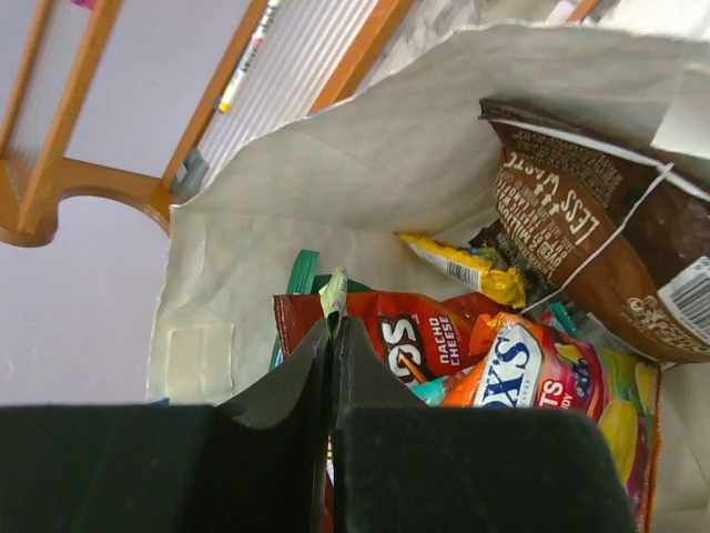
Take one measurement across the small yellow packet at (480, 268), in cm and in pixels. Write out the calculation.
Real span ≈ 10.3 cm
Opposite edges: (413, 234), (524, 290)
Apparent span = √((524 − 413)² + (290 − 234)²) = 124 px
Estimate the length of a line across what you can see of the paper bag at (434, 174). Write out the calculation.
Real span ≈ 23.4 cm
Opposite edges: (154, 327), (680, 41)
Apparent span = √((680 − 154)² + (327 − 41)²) = 599 px
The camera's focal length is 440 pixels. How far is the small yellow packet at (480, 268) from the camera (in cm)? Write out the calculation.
Distance from the camera = focal length × real span ÷ apparent span = 440 × 10.3 ÷ 124 = 36.5 cm
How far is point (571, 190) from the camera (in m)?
0.223
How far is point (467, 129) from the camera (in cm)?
21.8
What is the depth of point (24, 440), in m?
0.031
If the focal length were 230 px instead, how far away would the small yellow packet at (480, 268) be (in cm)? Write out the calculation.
Distance from the camera = focal length × real span ÷ apparent span = 230 × 10.3 ÷ 124 = 19.1 cm
